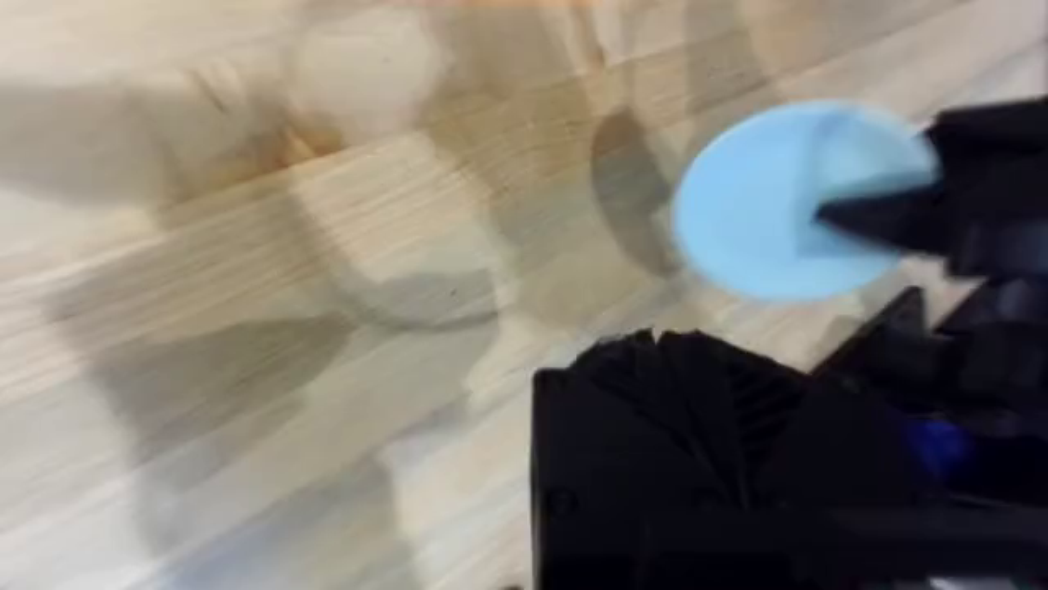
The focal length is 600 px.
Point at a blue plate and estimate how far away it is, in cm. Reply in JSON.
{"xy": [809, 154], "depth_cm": 26.6}
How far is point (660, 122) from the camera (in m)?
0.376
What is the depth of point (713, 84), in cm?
39.9
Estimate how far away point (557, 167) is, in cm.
33.6
